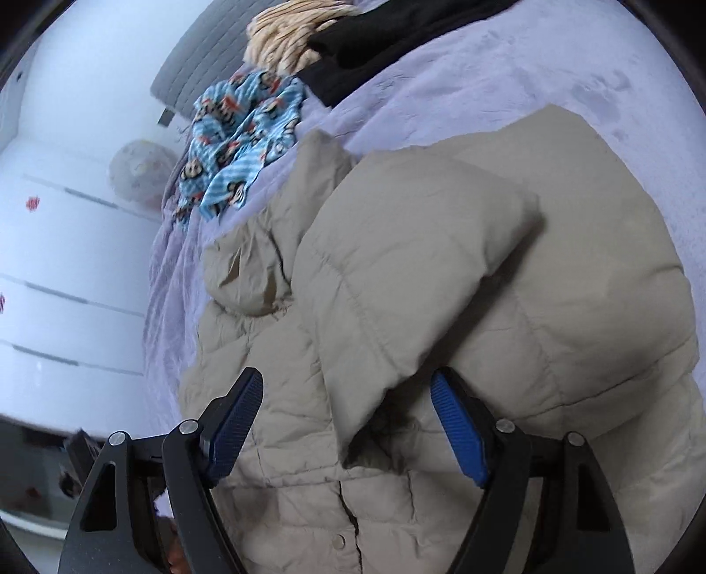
How much further from the lens than the point at (408, 80) is the point at (182, 104) in centimeters?
79.2 centimetres.

How much further from the lens than the point at (516, 219) is the point at (275, 179) in centimeters?
27.9 centimetres.

Tell me the distance between the camera and the point at (264, 353). Report lengths in centimeters.
26.9 centimetres.

